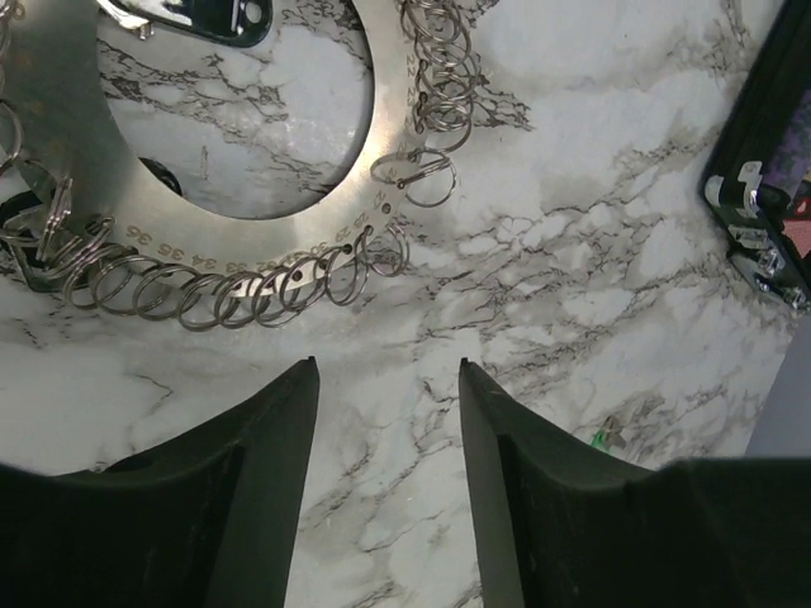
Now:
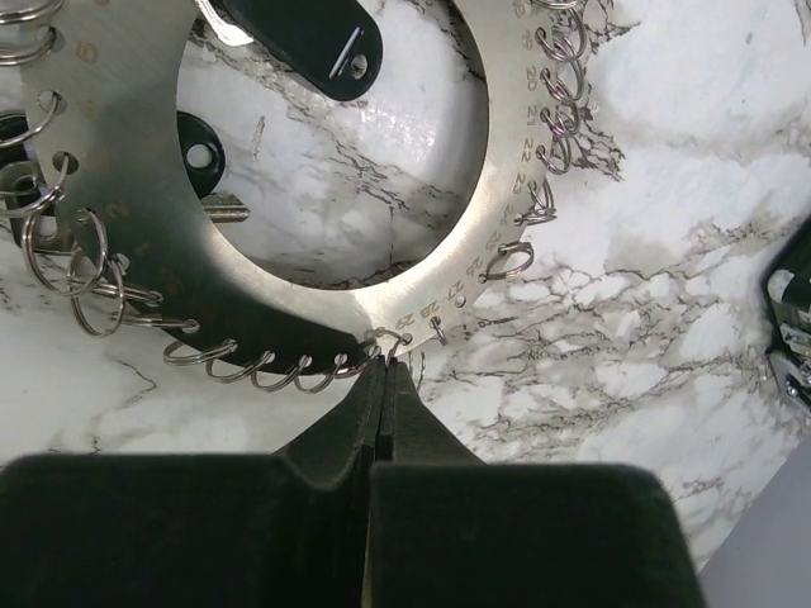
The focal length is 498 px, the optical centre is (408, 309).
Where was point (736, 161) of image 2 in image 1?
[637, 88]
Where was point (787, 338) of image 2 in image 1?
[738, 237]
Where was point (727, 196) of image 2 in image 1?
[640, 121]
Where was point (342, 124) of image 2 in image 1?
[272, 137]
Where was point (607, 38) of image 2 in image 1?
[481, 12]
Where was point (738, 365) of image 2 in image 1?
[703, 274]
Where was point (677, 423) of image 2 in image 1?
[660, 340]
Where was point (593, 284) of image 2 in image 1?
[536, 226]
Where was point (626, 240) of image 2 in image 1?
[555, 180]
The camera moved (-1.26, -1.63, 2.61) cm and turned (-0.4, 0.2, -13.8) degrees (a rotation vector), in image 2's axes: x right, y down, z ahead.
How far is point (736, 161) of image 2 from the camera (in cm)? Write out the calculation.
Same point in image 1: (637, 88)
Lens distortion: small
Corrected for the turn = (637, 88) rotated by (0.4, -0.2, 13.8) degrees = (682, 145)
Shift in x = 682 - 736 = -54 px
Pixels from centre = 682 - 408 = 274 px
Depth = (focal length · move right - pixels from centre · move ahead) / shift = (498 · (-1.26) - 274 · 2.61) / (-54) = (-627.48 - 715.14) / (-54) = -1342.62 / (-54) = 24.9 cm
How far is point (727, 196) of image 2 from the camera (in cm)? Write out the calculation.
Same point in image 1: (640, 121)
Lens distortion: small
Corrected for the turn = (640, 121) rotated by (0.4, -0.2, 13.8) degrees = (677, 178)
Shift in x = 677 - 727 = -50 px
Pixels from centre = 677 - 408 = 269 px
Depth = (focal length · move right - pixels from centre · move ahead) / shift = (498 · (-1.26) - 269 · 2.61) / (-50) = (-627.48 - 702.09) / (-50) = -1329.57 / (-50) = 26.6 cm
